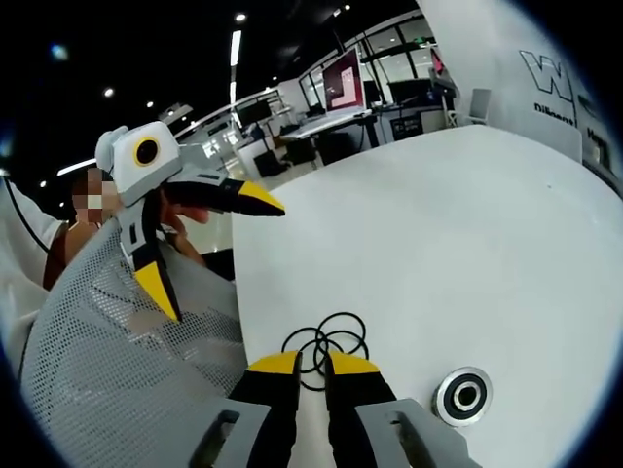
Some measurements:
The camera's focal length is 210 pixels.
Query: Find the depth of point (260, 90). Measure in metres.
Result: 3.959 metres
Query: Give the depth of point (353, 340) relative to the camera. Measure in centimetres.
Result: 15.7 centimetres
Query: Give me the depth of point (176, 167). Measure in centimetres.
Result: 16.3 centimetres
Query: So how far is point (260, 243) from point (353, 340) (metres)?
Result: 0.225 metres
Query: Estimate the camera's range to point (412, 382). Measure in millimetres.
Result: 113 millimetres
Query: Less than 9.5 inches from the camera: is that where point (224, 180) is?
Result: yes
